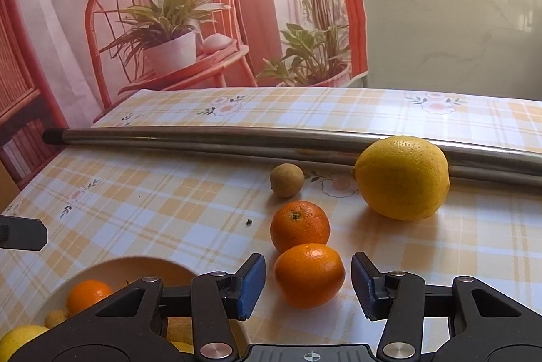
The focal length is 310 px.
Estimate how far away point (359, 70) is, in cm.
113.6
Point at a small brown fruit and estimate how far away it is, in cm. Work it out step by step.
Pixel: (286, 179)
Opposite edges: (270, 185), (304, 176)
Size in the image = sqrt((304 - 270)^2 + (185 - 176)^2) = 35 px
Actual size ≈ 2.8 cm
Distance = focal length * actual size / size in the image = 310 * 2.8 / 35 = 24.8 cm
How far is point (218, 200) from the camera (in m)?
0.260
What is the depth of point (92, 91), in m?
0.588
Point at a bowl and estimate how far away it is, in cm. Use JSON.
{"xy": [127, 262], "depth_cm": 18.4}
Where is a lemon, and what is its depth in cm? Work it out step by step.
Pixel: (403, 179)
Opposite edges: (390, 136), (417, 221)
Size in the image = sqrt((417 - 390)^2 + (221 - 136)^2) = 89 px
Actual size ≈ 5.7 cm
Distance = focal length * actual size / size in the image = 310 * 5.7 / 89 = 19.9 cm
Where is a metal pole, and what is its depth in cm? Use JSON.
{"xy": [239, 141], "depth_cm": 28.7}
